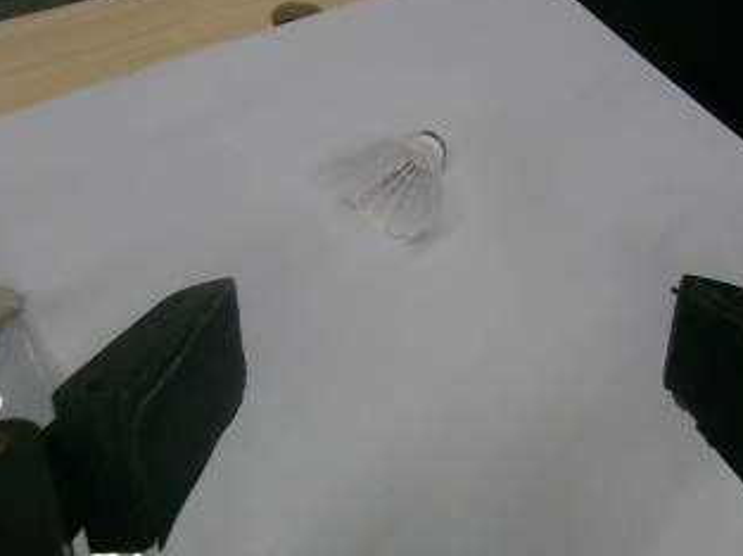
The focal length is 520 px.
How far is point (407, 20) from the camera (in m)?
0.428
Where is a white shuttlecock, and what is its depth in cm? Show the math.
Pixel: (395, 196)
Edges: (355, 180), (443, 185)
Apparent size = √((443 - 355)² + (185 - 180)²) = 88 px
Real size ≈ 5.9 cm
Depth = focal length · real size / apparent size = 520 · 5.9 / 88 = 34.9 cm
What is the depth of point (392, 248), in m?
0.324
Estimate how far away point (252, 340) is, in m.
0.277
